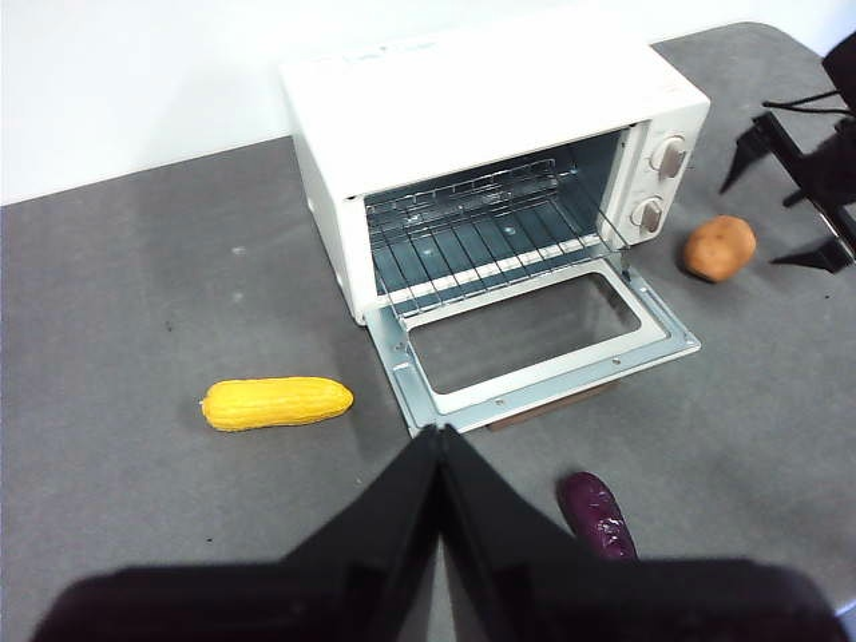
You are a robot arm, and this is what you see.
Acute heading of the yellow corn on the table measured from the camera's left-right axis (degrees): 8
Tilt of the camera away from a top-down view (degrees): 37
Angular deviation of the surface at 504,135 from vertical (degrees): 89
